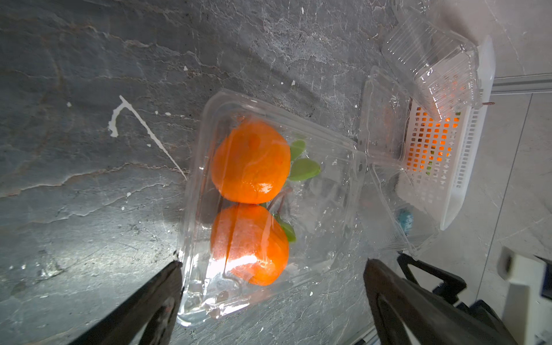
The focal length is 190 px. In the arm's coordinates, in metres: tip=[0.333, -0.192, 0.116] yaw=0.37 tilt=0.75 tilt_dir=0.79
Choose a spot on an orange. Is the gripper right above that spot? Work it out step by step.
Orange: pixel (250, 246)
Spot straight below the gripper: (201, 209)
Offset right in the image ≈ 0.011 m
Offset up in the image ≈ -0.010 m
Image right, in the arm's axes = (cos(yaw), sin(yaw)) = (cos(0.37), sin(0.37)) = (0.932, 0.362)
Image up, in the arm's axes = (-sin(yaw), cos(yaw)) = (-0.362, 0.932)
Move = offset right × image right + offset up × image up = 0.011 × (0.932, 0.362) + (-0.010) × (-0.362, 0.932) = (0.014, -0.005) m
Target = tip + move = (0.333, -0.192) + (0.014, -0.005) = (0.347, -0.197) m
Distance to move = √(0.014² + (-0.005)²) = 0.015 m
Lined up (within 0.02 m)? 0.015 < 0.02, so yes
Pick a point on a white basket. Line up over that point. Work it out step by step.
White basket: pixel (441, 144)
Spot straight below the gripper: (201, 209)
Offset right in the image ≈ 0.444 m
Offset up in the image ≈ 0.033 m
Image right, in the arm's axes = (cos(yaw), sin(yaw)) = (cos(0.37), sin(0.37)) = (0.932, 0.362)
Image up, in the arm's axes = (-sin(yaw), cos(yaw)) = (-0.362, 0.932)
Move = offset right × image right + offset up × image up = 0.444 × (0.932, 0.362) + 0.033 × (-0.362, 0.932) = (0.402, 0.191) m
Target = tip + move = (0.333, -0.192) + (0.402, 0.191) = (0.735, -0.001) m
Distance to move = √(0.402² + 0.191²) = 0.445 m
Lined up to begin with (within 0.02 m)? 0.445 ≥ 0.02, so no
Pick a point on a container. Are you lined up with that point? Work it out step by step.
Container: pixel (315, 203)
Spot straight below the gripper: (201, 209)
Offset right in the image ≈ 0.160 m
Offset up in the image ≈ -0.034 m (measured in the arm's xy plane; from this camera angle, the point appears above the landing spot)
Image right, in the arm's axes = (cos(yaw), sin(yaw)) = (cos(0.37), sin(0.37)) = (0.932, 0.362)
Image up, in the arm's axes = (-sin(yaw), cos(yaw)) = (-0.362, 0.932)
Move = offset right × image right + offset up × image up = 0.160 × (0.932, 0.362) + (-0.034) × (-0.362, 0.932) = (0.161, 0.026) m
Target = tip + move = (0.333, -0.192) + (0.161, 0.026) = (0.494, -0.166) m
Distance to move = √(0.161² + 0.026²) = 0.163 m
Lined up (within 0.02 m)? 0.163 ≥ 0.02, so no
